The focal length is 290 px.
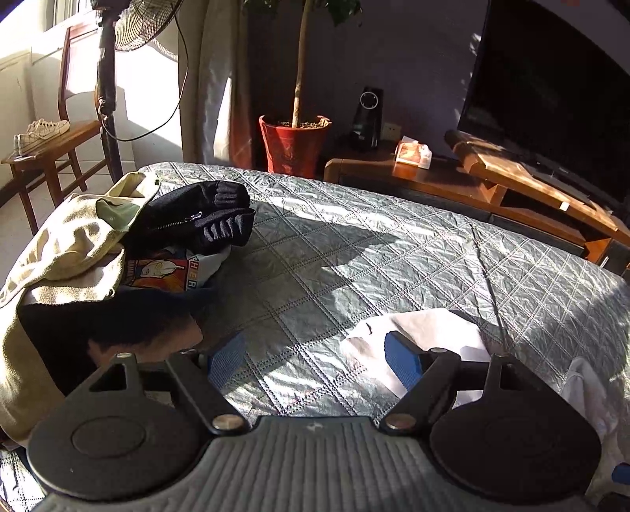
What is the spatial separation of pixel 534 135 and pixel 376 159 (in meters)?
0.66

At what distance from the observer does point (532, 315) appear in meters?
0.34

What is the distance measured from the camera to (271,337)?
0.29 m

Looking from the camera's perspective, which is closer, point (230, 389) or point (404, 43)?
point (230, 389)

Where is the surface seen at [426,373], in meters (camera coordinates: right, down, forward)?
(0.036, 0.034, 0.084)

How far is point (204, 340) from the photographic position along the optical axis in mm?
271

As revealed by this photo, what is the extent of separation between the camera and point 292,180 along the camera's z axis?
515 millimetres

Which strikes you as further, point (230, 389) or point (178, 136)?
point (178, 136)

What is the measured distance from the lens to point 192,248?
1.011 feet

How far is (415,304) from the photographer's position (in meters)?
0.34

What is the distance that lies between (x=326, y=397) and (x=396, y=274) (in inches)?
7.58

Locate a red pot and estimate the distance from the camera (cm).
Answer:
[293,143], 89.1 cm

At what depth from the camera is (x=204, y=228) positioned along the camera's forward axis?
0.31 meters

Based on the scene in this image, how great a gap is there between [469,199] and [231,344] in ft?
3.29

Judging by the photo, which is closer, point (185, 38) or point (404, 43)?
point (185, 38)

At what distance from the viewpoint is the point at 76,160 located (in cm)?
103.0

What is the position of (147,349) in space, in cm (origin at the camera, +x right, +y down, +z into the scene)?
(-15.3, 7.6, 23.1)

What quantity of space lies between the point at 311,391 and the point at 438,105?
3.983 feet
